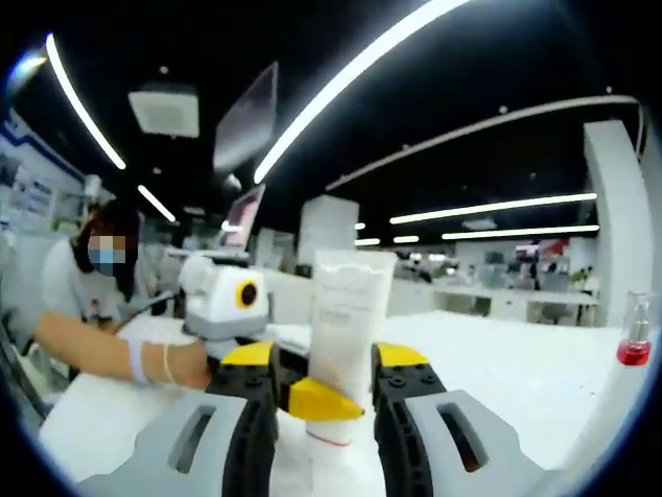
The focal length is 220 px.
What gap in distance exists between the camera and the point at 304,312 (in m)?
2.025

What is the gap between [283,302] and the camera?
196.1cm

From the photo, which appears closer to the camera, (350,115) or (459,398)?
(459,398)

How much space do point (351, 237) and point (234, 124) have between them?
4181 mm

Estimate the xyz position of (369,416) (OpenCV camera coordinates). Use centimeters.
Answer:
(4.5, 19.6, 20.2)

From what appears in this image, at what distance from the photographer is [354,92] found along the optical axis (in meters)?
2.064

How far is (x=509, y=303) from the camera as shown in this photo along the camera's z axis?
1572 mm

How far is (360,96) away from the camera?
212.5cm

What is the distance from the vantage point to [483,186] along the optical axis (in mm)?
3318

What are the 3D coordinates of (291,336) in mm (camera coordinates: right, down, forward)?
(-91, 207, 487)

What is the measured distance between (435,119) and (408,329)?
2.654m

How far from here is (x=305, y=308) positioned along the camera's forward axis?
2.033 m

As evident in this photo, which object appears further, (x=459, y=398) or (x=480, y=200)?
(x=480, y=200)

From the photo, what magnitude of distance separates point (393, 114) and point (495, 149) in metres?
1.606

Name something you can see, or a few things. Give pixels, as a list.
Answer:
- tube (351, 311)

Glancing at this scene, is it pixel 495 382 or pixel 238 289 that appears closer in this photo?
pixel 238 289

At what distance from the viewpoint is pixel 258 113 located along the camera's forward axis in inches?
25.40

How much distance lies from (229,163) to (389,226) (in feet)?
15.300
